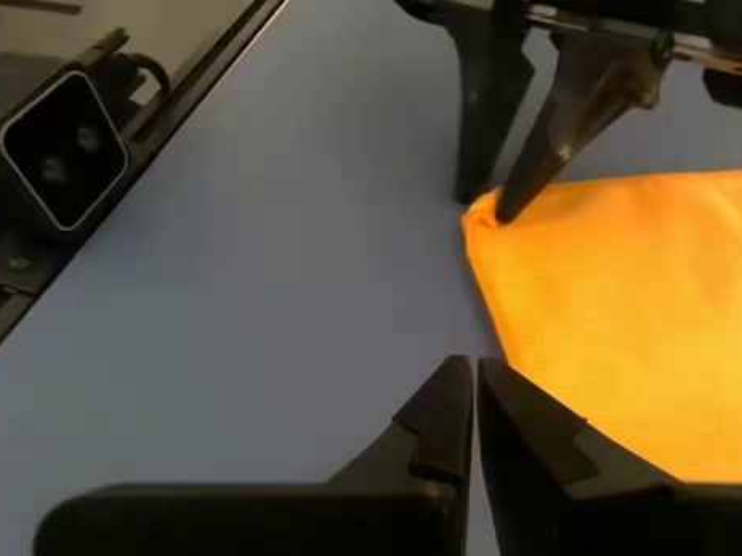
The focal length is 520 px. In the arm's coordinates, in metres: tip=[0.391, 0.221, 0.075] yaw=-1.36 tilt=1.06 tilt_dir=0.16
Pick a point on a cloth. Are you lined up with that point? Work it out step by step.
Cloth: at (709, 298)
Spot straight below the gripper: (433, 490)
Error right in the image ≈ 0.123 m
Error up in the image ≈ 0.088 m
Image right, in the arm's axes = (cos(yaw), sin(yaw)) = (cos(-1.36), sin(-1.36)) = (0.209, -0.978)
Image up, in the arm's axes = (-sin(yaw), cos(yaw)) = (0.978, 0.209)
Move = error right × image right + error up × image up = 0.123 × (0.209, -0.978) + 0.088 × (0.978, 0.209) = (0.112, -0.102) m
Target = tip + move = (0.391, 0.221) + (0.112, -0.102) = (0.503, 0.119) m
Length of the move = √(0.112² + (-0.102)²) = 0.151 m
Lined up (within 0.02 m)? 0.151 ≥ 0.02, so no
